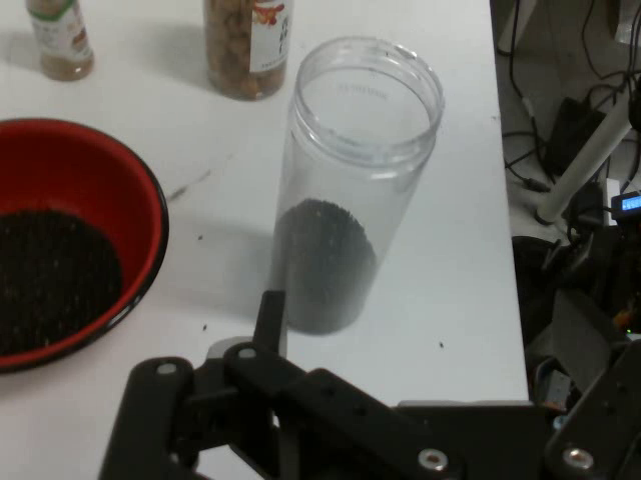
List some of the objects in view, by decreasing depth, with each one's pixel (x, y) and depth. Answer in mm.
- jar of nuts: [247, 40], 420 mm
- small spice bottle: [60, 32], 419 mm
- red bowl: [81, 171], 374 mm
- clear plastic jar: [366, 115], 259 mm

